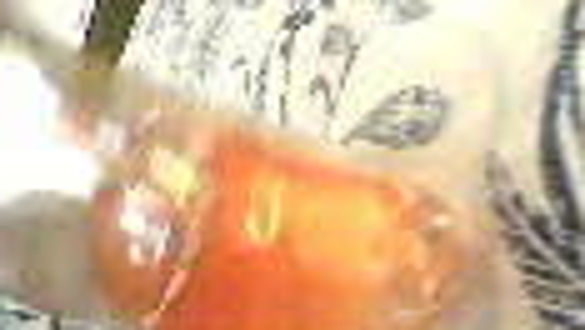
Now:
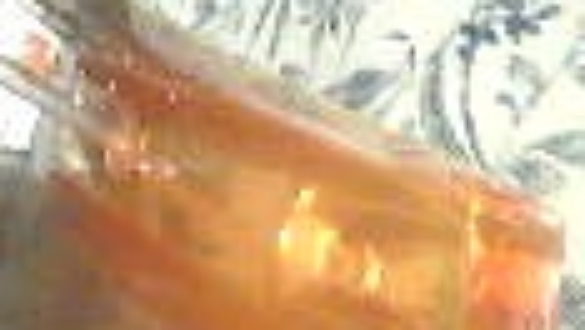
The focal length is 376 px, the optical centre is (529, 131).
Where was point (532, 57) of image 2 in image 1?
[346, 17]
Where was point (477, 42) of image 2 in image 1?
[297, 30]
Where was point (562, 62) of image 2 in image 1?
[378, 5]
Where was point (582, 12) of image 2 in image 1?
out of view
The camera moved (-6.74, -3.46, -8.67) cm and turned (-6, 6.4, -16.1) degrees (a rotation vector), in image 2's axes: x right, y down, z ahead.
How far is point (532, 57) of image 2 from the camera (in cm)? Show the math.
Match in image 1: (346, 17)
Lens distortion: too large to triangulate
Depth: about 20.2 cm
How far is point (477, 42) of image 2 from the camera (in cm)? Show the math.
Match in image 1: (297, 30)
Lens distortion: too large to triangulate
Depth: about 21.2 cm
